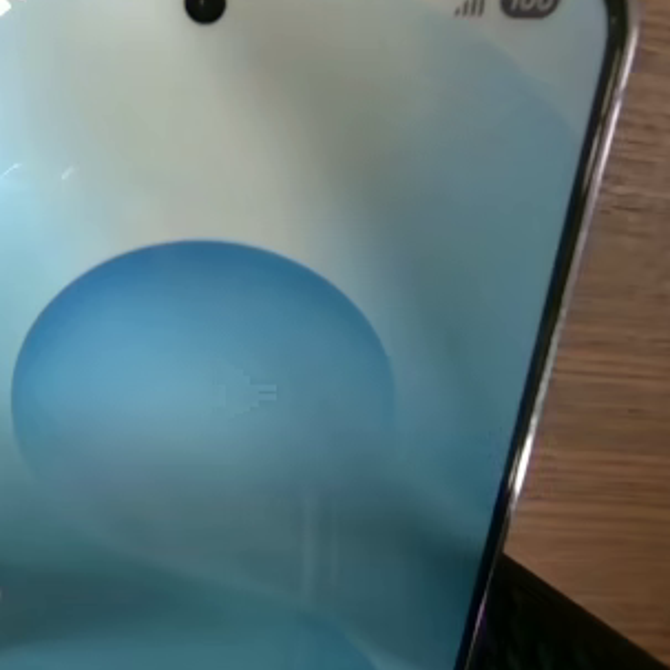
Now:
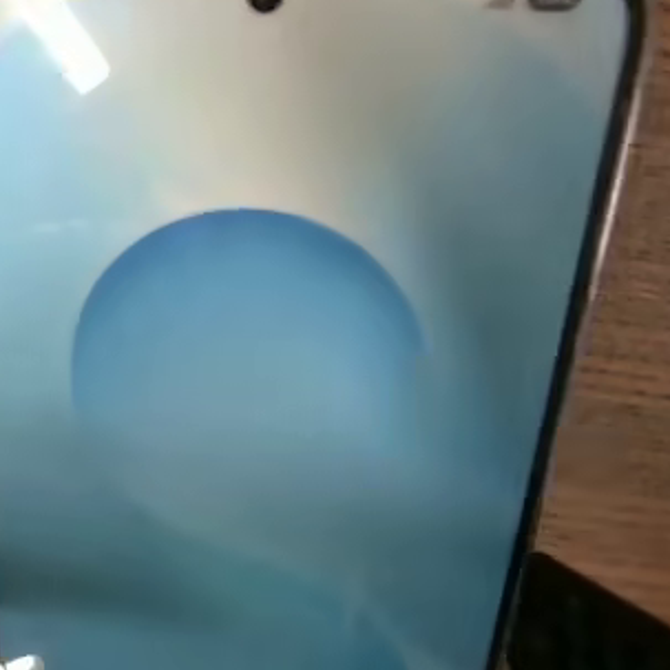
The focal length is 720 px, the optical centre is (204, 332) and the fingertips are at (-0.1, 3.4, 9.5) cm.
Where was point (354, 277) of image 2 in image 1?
[317, 303]
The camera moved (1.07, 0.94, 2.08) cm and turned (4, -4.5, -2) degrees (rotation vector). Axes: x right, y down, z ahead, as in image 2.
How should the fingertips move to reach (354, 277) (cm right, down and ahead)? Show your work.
Match in image 1: (317, 303)
Lens distortion: small
With the camera's turn undone = (317, 303) rotated by (-4, 4.5, 2) degrees = (376, 358)
Disparity in y = 358 - 277 = 81 px
Pixels from centre = 358 - 332 = 26 px
Depth = (focal length * move down - pixels from centre * move ahead) / disparity = (720 * 0.94 - 26 * 2.08) / 81 = (676.8 - 54.08) / 81 = 622.72 / 81 = 7.7 cm
Right of the camera = (x - centre x) * depth / focal length = (354 - 204) * 7.7 / 720 = 1.6 cm
Down from the camera = (y - centre y) * depth / focal length = (277 - 332) * 7.7 / 720 = -0.6 cm
Offset = (right, down, depth) - fingertips = (1.6, -0.6, 7.7) - (-0.1, 3.4, 9.5) = (1.7, -4.0, -1.8) cm
Between the fingers? no
